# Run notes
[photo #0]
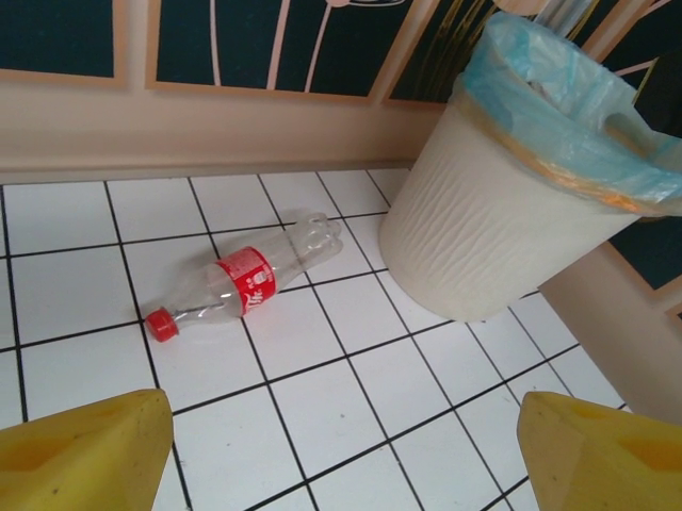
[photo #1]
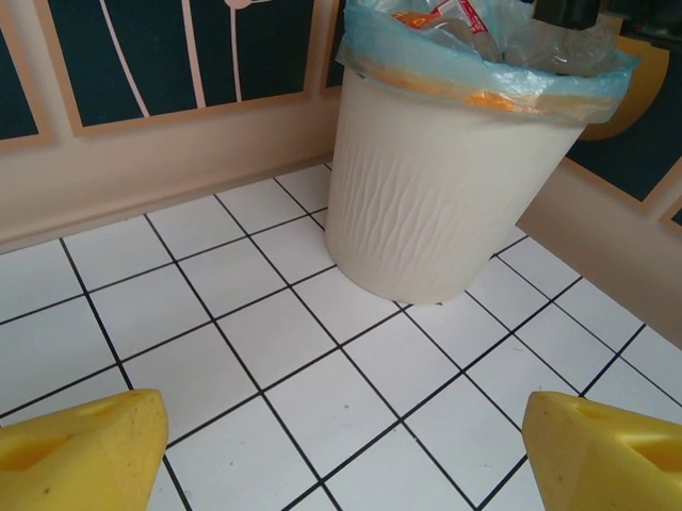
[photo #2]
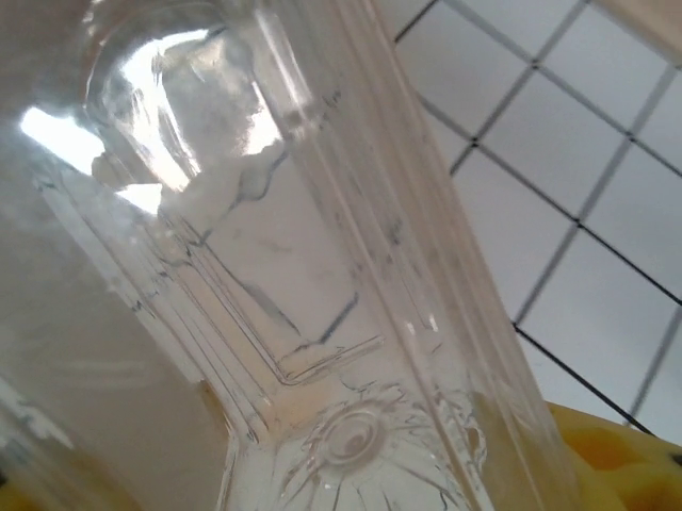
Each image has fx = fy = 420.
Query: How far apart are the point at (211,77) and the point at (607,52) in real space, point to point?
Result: ~33.8 centimeters
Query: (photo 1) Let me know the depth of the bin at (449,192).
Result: ~38.9 centimeters
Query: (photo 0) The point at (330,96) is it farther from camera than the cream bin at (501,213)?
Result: yes
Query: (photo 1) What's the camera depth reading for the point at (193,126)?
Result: ~56.4 centimeters
